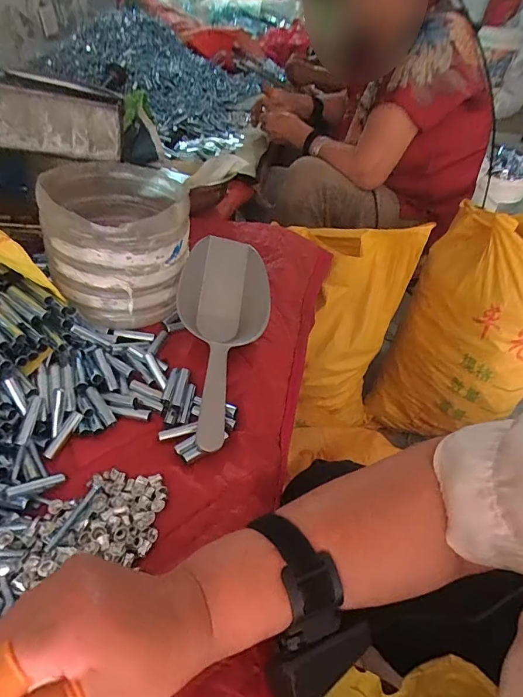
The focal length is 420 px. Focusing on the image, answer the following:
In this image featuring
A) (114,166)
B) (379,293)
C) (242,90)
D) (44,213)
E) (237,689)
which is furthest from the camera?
(242,90)

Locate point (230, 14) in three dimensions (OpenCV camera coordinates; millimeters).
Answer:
(-108, -1173, 1474)

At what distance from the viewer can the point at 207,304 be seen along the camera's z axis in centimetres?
52.3

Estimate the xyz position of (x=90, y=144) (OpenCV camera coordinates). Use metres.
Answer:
(-0.225, -0.270, 0.554)

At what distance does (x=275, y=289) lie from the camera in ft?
1.948

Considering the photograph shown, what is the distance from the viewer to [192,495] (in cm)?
35.7

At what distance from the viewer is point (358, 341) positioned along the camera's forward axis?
0.837m

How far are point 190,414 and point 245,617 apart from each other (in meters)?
0.216

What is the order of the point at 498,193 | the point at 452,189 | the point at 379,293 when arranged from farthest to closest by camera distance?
the point at 498,193, the point at 452,189, the point at 379,293

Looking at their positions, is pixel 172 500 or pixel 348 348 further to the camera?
pixel 348 348

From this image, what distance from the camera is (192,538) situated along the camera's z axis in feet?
1.094

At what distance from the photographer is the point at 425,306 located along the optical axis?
889 mm

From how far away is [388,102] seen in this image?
30.52 inches

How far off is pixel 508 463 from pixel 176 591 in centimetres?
21.1

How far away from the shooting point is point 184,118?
0.962m

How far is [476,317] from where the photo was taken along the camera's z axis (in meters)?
0.774

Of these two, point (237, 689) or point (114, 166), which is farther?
point (114, 166)

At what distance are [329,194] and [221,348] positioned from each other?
1.940ft

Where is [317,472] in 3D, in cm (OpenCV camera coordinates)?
(5.6, 12.5, 42.2)

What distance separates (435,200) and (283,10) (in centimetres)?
100.2

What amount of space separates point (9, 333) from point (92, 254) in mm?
107

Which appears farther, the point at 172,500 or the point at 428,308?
the point at 428,308

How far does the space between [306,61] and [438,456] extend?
1377mm
